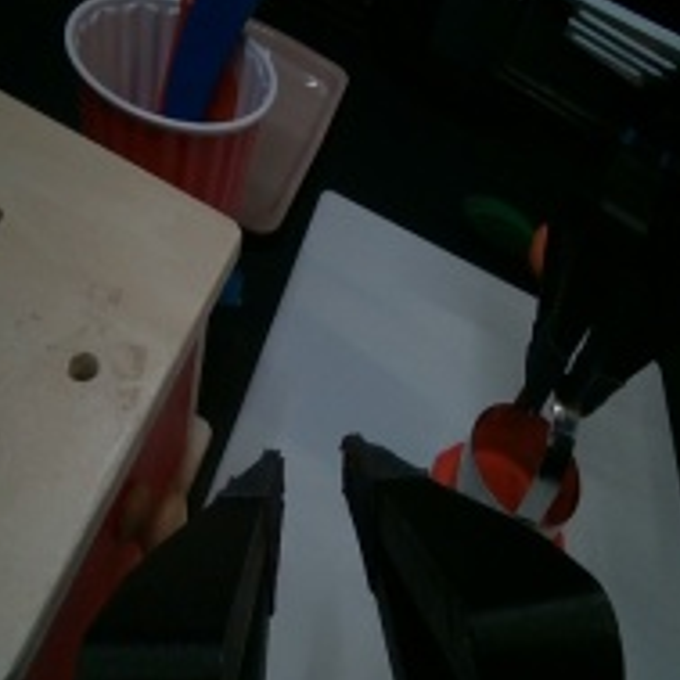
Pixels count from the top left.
Distance from the surface at (397,235) to the red cup at pixel (178,163)?
[A] 0.10 m
[B] 0.21 m
=> B
Distance from the surface at (41,458) to the surface at (1,73)?
[A] 0.21 m
[B] 0.34 m
=> B
Distance from the surface at (555,361) to the surface at (519,491)?
[A] 0.05 m
[B] 0.09 m
=> A
